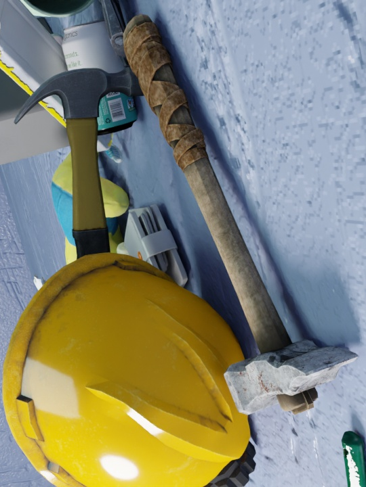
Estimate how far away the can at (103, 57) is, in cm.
59.5
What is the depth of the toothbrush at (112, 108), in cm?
73.9
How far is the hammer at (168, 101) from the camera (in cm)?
44.8
